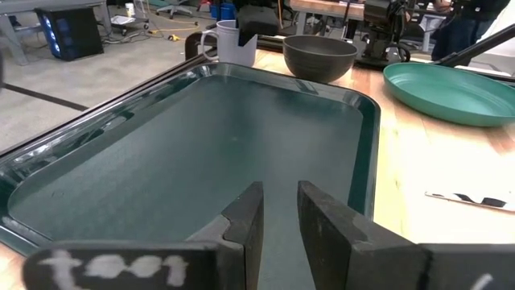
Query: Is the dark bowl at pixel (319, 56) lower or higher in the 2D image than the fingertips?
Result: higher
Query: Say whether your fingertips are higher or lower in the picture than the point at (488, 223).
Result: higher
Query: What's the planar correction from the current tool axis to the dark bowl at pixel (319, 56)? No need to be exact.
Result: right by 4 in and up by 2 in
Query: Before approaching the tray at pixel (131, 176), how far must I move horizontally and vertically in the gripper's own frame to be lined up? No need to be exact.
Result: left by 6 in and down by 3 in
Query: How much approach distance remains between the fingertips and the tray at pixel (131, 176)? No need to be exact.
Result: 6 in
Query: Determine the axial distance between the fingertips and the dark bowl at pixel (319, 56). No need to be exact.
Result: 16 in
